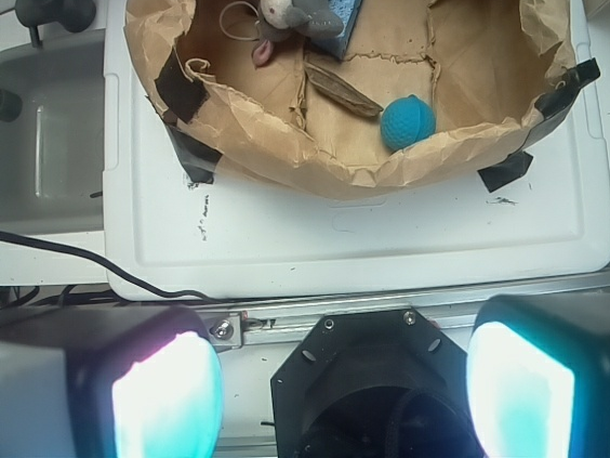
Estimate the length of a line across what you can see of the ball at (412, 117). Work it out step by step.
Actual span ~ 3.8 cm
Edges: (380, 132), (431, 110)
Apparent span = sqrt((431 - 380)**2 + (132 - 110)**2) = 56 px
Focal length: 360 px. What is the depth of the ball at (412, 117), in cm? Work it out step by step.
Depth = focal length * actual span / apparent span = 360 * 3.8 / 56 = 24.4 cm
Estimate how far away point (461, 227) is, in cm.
27.8
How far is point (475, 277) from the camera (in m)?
0.27
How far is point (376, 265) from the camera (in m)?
0.28
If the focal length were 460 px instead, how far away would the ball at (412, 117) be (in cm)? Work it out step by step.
Depth = focal length * actual span / apparent span = 460 * 3.8 / 56 = 31.2 cm
